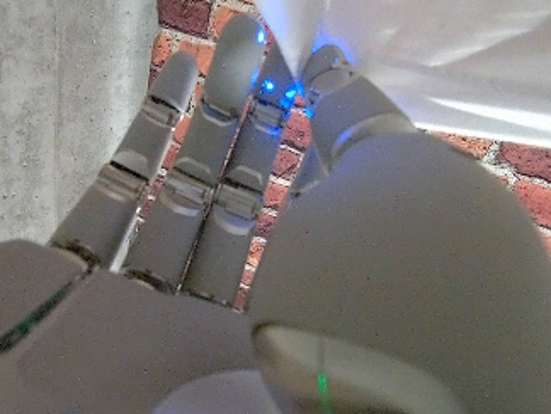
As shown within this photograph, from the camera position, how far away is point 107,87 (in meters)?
0.78

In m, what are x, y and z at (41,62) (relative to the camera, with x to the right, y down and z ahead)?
(-0.398, -0.227, 0.603)

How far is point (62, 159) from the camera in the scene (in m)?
0.71

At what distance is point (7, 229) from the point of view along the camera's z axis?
0.63 metres

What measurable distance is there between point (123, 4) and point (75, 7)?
0.14 metres

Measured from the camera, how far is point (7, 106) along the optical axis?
0.56 m

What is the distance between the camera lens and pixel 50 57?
618mm

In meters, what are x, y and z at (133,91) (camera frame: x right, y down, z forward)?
(-0.341, -0.255, 0.870)

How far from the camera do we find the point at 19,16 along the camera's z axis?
1.775ft

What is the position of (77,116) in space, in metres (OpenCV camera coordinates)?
(-0.398, -0.167, 0.718)

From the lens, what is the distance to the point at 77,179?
2.534 ft

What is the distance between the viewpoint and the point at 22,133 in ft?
2.00

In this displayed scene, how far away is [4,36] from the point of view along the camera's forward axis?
1.732 ft
